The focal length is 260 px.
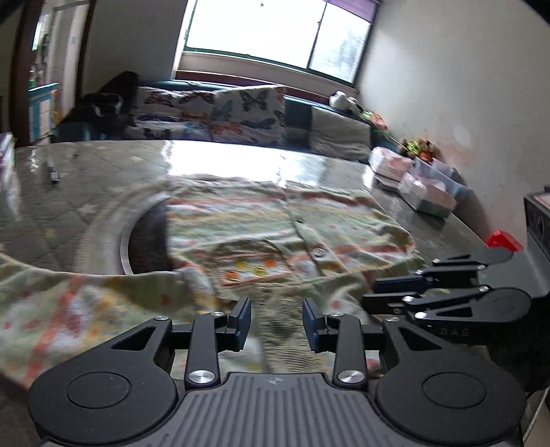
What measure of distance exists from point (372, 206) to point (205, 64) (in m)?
2.459

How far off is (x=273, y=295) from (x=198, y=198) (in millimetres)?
182

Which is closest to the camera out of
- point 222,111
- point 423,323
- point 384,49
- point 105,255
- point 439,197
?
point 423,323

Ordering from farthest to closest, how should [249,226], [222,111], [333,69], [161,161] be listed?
[333,69]
[222,111]
[161,161]
[249,226]

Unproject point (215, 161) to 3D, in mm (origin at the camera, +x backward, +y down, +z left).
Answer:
(-440, -144, 113)

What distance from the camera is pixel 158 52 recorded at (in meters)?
1.381

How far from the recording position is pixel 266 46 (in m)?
2.170

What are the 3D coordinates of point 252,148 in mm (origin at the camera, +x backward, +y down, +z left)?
(-548, -210, 58)

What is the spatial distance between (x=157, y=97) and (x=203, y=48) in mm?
1130

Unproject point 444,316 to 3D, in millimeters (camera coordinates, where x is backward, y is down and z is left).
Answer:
(-136, 49, -109)

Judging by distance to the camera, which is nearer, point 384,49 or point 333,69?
point 384,49

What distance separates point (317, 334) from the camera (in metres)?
0.105

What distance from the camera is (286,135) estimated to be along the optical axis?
1.952 meters

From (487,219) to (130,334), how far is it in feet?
6.743

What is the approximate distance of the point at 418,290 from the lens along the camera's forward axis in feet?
0.658

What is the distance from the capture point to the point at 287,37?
7.040ft

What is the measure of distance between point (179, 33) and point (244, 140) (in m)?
1.054

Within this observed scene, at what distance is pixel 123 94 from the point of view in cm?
128.9

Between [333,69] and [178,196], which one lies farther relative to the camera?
[333,69]

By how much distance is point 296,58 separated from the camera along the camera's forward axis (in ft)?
7.636

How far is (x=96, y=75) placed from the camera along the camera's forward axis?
1.280 m

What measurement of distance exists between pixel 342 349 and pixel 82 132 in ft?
4.734

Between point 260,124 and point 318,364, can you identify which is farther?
point 260,124
